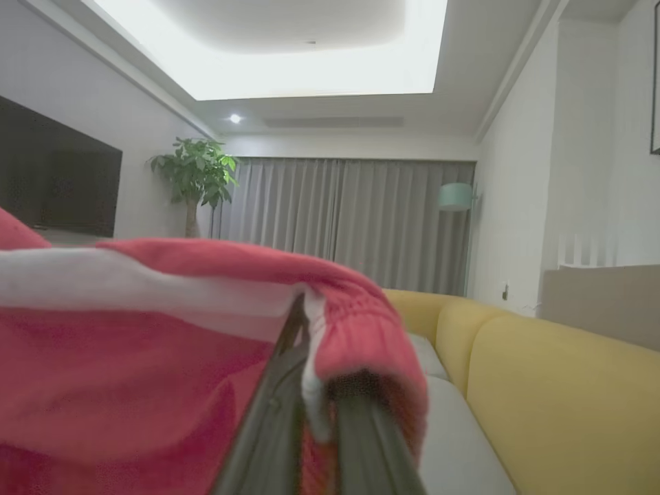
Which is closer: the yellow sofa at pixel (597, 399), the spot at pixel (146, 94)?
yellow sofa at pixel (597, 399)

